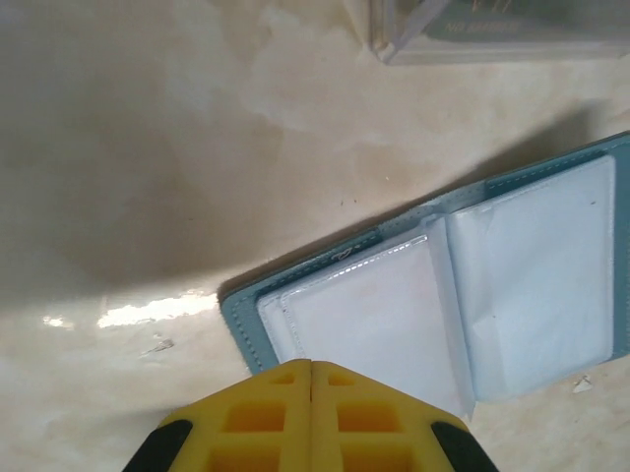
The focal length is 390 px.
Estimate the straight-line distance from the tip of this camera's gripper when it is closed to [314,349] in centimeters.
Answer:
3.7

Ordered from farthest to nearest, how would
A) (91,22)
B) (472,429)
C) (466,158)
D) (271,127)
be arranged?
(472,429) > (466,158) > (271,127) > (91,22)

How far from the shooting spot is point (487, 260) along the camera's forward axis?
0.467 feet

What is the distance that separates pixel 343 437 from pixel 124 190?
0.273 feet

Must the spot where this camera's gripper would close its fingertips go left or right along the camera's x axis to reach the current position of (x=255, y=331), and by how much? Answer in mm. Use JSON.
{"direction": "left", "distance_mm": 18}

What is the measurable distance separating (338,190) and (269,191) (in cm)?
2.3

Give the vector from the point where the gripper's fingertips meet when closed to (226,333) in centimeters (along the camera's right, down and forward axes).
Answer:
(-2.8, -0.3, 3.4)

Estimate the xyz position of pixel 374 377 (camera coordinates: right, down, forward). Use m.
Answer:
(0.025, 0.052, 0.144)

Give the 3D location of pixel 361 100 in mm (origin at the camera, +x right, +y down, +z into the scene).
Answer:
(16, -42, 117)

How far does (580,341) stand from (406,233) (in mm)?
99

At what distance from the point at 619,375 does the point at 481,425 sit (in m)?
0.095

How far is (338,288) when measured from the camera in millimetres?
125

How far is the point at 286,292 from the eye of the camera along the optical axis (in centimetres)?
12.1

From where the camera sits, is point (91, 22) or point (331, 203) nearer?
point (91, 22)

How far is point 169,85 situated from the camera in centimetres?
10.0

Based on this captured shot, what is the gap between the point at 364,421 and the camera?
7.4 cm

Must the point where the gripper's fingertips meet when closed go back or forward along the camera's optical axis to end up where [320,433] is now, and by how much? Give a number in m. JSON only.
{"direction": "back", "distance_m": 0.032}

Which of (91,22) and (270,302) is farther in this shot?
(270,302)

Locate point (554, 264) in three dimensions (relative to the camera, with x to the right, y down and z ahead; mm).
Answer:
(92, 9, 144)

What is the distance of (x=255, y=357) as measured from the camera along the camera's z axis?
0.130m

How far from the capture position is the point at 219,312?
4.91 inches

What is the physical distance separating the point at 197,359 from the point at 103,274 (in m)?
0.041

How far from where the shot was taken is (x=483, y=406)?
0.185 m

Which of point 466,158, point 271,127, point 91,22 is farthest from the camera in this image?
point 466,158

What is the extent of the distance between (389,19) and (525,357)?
139mm

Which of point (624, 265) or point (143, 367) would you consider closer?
point (143, 367)

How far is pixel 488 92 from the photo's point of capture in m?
0.131
